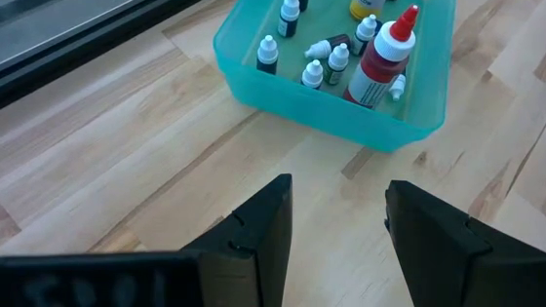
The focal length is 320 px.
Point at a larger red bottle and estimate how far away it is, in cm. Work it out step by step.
Pixel: (382, 64)
Edge pixels: (367, 45), (406, 65)
Apparent span = √((406 - 367)² + (65 - 45)²) = 44 px
Actual span ≈ 3.3 cm
Distance = focal length × actual span / apparent span = 320 × 3.3 / 44 = 24.0 cm
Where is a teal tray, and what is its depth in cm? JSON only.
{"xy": [395, 125], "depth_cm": 23.7}
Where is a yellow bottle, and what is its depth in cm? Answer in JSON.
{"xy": [369, 1], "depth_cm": 33.8}
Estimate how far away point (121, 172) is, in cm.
24.7
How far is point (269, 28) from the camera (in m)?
0.333
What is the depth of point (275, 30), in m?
0.333
